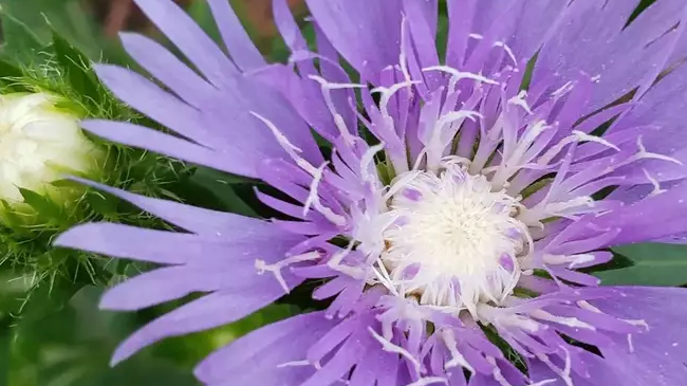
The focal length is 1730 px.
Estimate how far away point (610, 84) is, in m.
0.183
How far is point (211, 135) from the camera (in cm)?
17.2
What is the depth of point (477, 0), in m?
0.181
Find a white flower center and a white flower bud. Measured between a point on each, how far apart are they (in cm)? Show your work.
White flower center: pixel (452, 239), depth ≈ 18.8 cm
White flower bud: pixel (22, 153), depth ≈ 17.6 cm
Offset in the image plane ≈ 4.5 cm
Depth offset = 18.8 − 17.6 = 1.2 cm
Total distance = √(offset in the image plane² + depth offset²) = √(4.5² + 1.2²) = 4.7 cm
